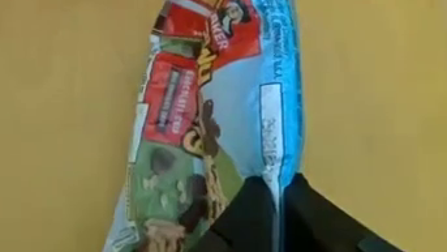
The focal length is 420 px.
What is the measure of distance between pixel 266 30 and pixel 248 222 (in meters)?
0.05

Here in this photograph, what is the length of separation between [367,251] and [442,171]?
0.12 metres

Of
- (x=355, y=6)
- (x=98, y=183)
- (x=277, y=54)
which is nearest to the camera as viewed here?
(x=277, y=54)

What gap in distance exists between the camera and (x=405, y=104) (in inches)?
6.41

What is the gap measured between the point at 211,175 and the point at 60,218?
0.199 feet

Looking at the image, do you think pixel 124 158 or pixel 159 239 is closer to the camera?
pixel 159 239

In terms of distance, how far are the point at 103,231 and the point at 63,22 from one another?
7.2cm

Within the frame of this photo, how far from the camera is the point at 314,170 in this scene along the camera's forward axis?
0.16 metres

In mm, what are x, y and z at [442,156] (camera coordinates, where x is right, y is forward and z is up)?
(87, 165, -12)

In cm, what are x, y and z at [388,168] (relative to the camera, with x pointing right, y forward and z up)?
(6.4, 16.1, -1.6)

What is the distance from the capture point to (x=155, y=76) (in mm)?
126

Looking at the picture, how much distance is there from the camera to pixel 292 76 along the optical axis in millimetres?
103

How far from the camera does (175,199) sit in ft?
0.38

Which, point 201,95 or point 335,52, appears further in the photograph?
point 335,52

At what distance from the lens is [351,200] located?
157mm

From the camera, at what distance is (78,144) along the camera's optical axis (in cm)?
14.2

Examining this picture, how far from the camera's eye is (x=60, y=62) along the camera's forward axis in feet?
0.47
